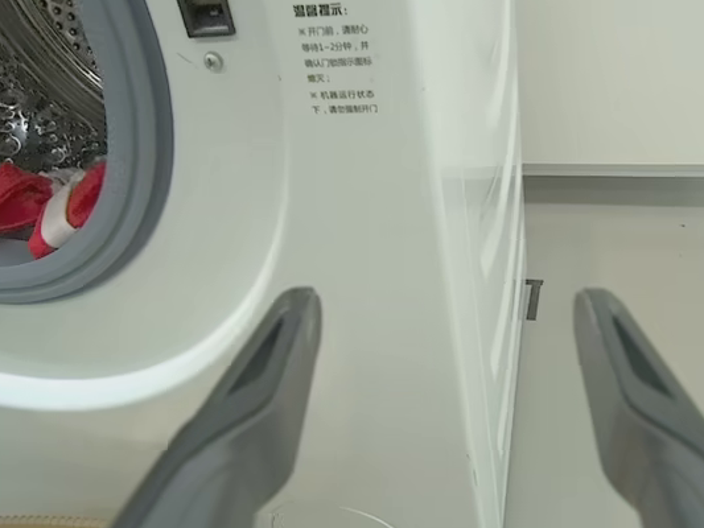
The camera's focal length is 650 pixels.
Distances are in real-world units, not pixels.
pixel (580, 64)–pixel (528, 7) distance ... 94 millimeters.
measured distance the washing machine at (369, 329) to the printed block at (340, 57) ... 137 millimeters.
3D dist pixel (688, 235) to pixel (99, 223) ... 723 millimeters.
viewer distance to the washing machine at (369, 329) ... 323 millimeters.
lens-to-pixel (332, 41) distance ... 238 millimeters.
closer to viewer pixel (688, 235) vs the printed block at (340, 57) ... The printed block at (340, 57).
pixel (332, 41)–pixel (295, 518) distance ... 326 millimeters.
